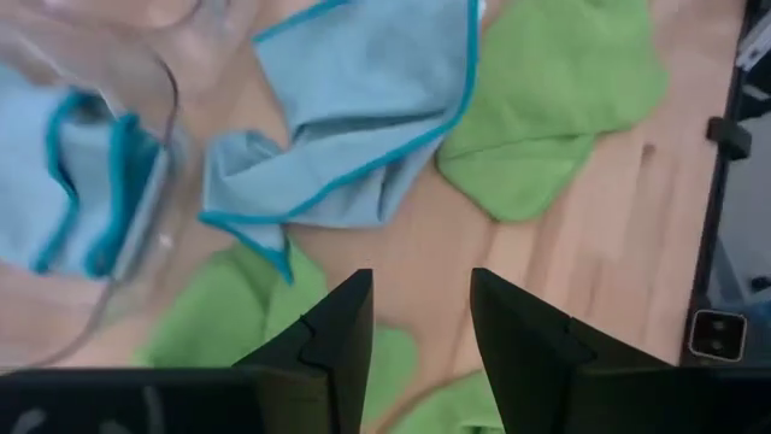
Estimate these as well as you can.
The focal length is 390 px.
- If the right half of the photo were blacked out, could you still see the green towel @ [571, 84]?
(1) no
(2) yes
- 1
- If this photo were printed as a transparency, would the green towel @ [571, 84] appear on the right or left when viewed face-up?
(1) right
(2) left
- 1
